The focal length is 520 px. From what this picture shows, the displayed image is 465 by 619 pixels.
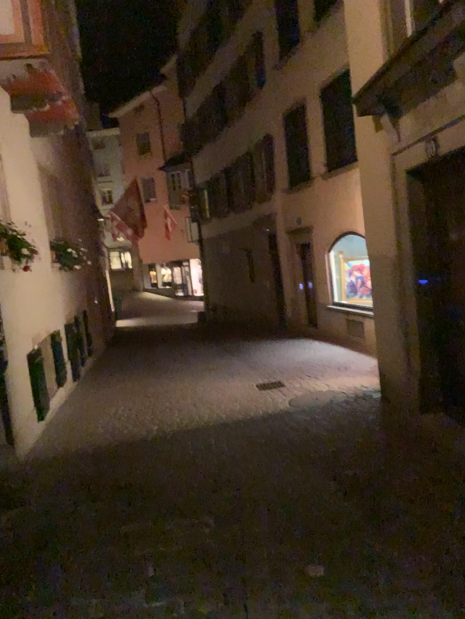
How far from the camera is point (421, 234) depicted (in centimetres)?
466

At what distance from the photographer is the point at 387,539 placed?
2.87 m

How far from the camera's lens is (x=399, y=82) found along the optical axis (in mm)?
4141

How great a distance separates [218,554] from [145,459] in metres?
1.97

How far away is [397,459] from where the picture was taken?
4020 millimetres

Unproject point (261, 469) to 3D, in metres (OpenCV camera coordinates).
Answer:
(0.24, 1.35, 4.19)

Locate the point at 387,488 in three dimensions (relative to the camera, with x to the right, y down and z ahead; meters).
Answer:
(1.06, 1.27, 3.53)

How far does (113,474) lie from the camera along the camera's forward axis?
4441mm

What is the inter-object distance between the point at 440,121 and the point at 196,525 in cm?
333

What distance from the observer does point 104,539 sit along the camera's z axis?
3242mm

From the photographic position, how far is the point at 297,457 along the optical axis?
4344 mm

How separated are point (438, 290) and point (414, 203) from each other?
0.84 m

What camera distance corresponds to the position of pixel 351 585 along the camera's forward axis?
2484 mm

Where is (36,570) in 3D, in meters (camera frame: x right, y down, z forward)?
(-1.12, 1.53, 2.96)

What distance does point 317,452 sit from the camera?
4410 mm

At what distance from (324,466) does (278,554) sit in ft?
4.30
